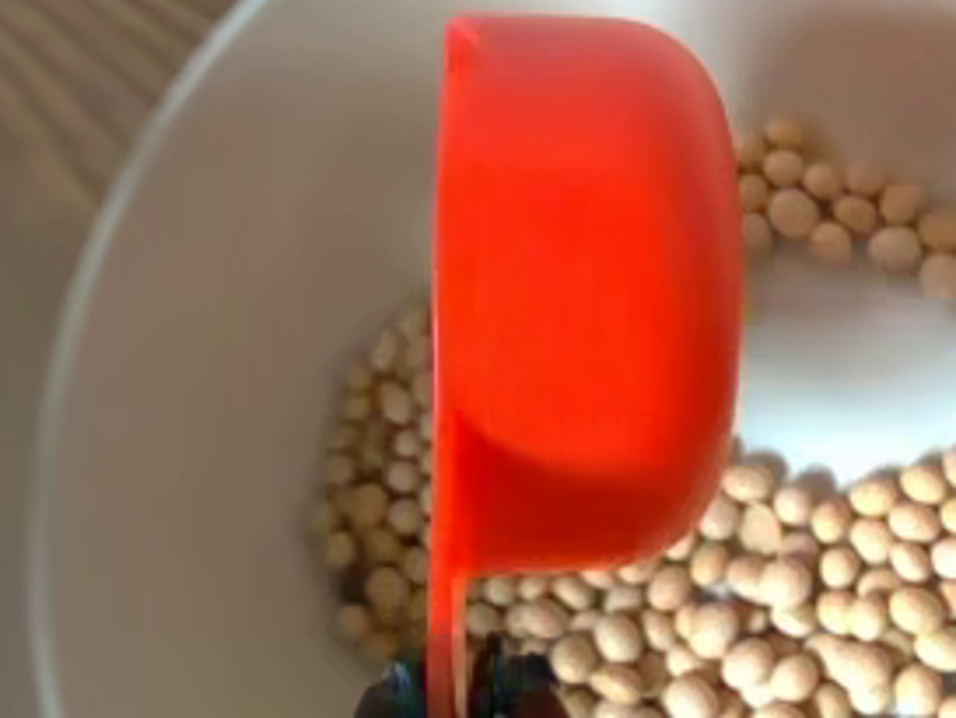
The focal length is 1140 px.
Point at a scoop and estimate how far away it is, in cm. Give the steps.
Pixel: (590, 208)
Endpoints: (434, 372), (732, 376)
Size in pixels = √((732 - 434)² + (376 - 372)²) = 298 px
Actual size ≈ 2.6 cm
Depth = focal length · actual size / size in pixels = 1140 · 2.6 / 298 = 9.9 cm
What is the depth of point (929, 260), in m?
0.165
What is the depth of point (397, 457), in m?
0.199
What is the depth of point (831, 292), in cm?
17.2
